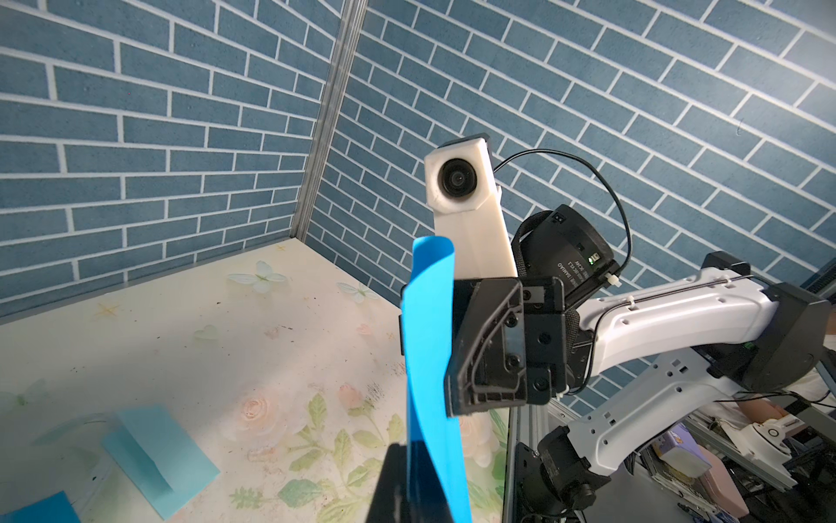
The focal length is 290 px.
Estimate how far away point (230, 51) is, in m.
0.476
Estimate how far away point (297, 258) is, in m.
0.759
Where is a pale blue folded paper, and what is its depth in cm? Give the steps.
Pixel: (159, 452)
Endpoints: (120, 412), (193, 497)
Apparent size = √((193 - 120)² + (497 - 412)²) = 112 px
Actual size ≈ 13.7 cm
Distance from the camera = focal length · actual size / apparent size = 290 · 13.7 / 112 = 35.5 cm
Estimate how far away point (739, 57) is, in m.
0.461
